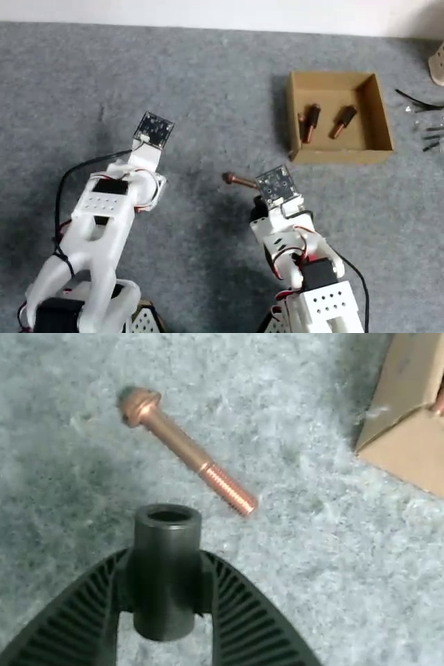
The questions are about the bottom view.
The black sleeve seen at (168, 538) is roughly 2.2 cm across.
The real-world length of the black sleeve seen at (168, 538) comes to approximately 4.0 cm.
